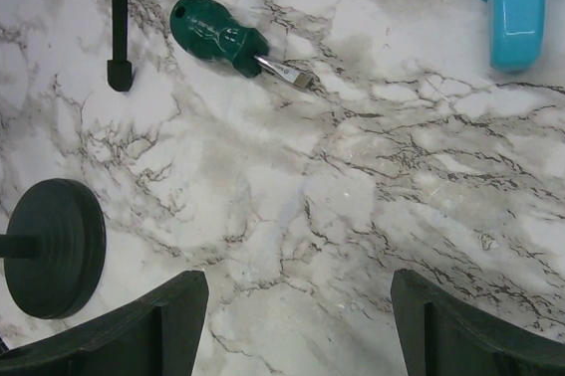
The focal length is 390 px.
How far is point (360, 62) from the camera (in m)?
0.207
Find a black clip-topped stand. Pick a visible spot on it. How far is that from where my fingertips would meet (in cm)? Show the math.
Where the fingertips would meet: at (298, 280), depth ≈ 14.9 cm
Black clip-topped stand: at (51, 249), depth ≈ 28.4 cm
Forward = object depth - fingertip depth = 28.4 - 14.9 = 13.5 cm
Right of the fingertips ≈ -18.7 cm
Down from the fingertips ≈ -0.5 cm
Distance = √(forward² + right² + down²) = √(13.5² + (-18.7)² + (-0.5)²) = 23.1 cm
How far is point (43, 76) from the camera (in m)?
0.343
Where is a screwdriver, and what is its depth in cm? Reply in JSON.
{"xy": [204, 28], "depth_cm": 22.0}
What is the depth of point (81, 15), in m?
0.325
